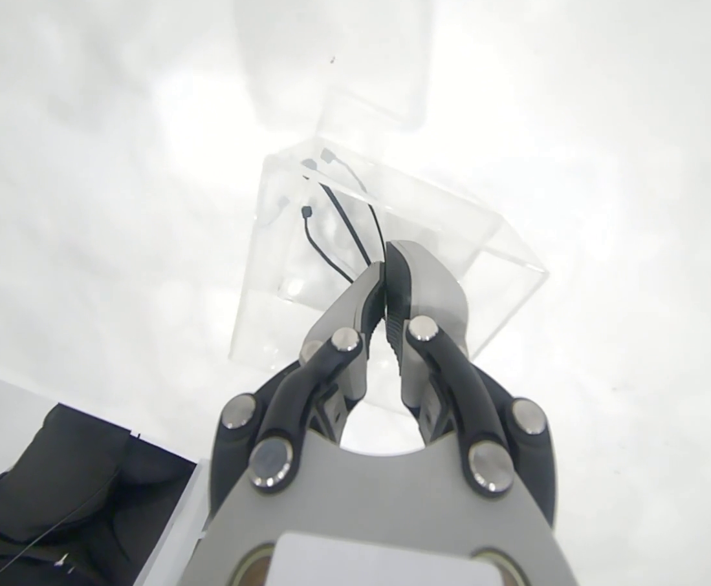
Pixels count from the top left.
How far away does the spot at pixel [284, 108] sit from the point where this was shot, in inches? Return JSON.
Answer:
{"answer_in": 4.3}
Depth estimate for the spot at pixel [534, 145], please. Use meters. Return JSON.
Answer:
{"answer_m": 0.100}
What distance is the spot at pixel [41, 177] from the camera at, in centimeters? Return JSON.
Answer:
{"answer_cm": 14.6}
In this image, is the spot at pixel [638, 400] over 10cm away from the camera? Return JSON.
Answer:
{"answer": true}
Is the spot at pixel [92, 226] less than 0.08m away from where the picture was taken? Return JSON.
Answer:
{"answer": false}
